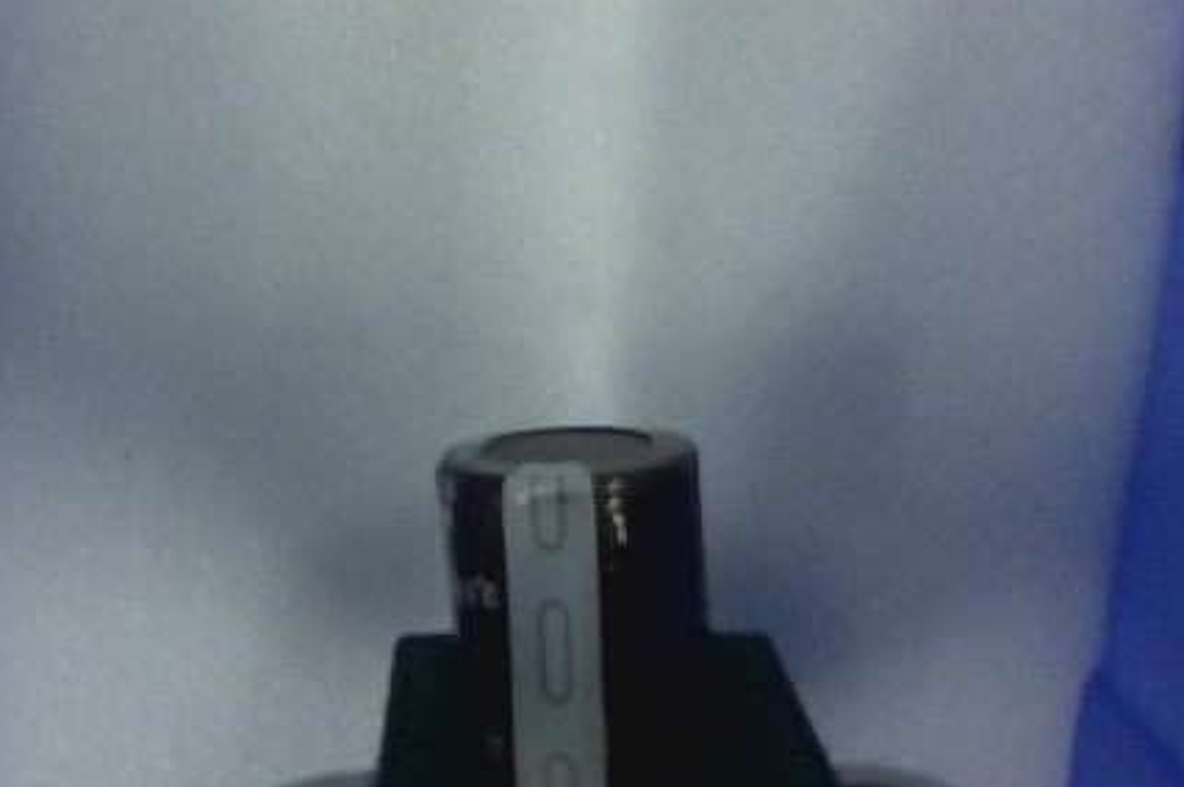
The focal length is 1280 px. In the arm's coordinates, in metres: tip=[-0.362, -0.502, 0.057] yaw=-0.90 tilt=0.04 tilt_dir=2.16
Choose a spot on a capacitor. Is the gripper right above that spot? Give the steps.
Capacitor: at (569, 522)
Spot straight below the gripper: (583, 711)
Gap right in the image ~ -0.002 m
Gap up in the image ~ 0.031 m
Image right, in the arm's axes = (cos(yaw), sin(yaw)) = (cos(-0.90), sin(-0.90)) = (0.622, -0.783)
Image up, in the arm's axes = (-sin(yaw), cos(yaw)) = (0.783, 0.622)
Move = gap right * image right + gap up * image up = -0.002 * (0.622, -0.783) + 0.031 * (0.783, 0.622) = (0.023, 0.021) m
New position = tip + move = (-0.362, -0.502) + (0.023, 0.021) = (-0.339, -0.481) m
Distance to move = sqrt(0.023**2 + 0.021**2) = 0.031 m
Lined up (within 0.02 m)? 0.031 >= 0.02, so no
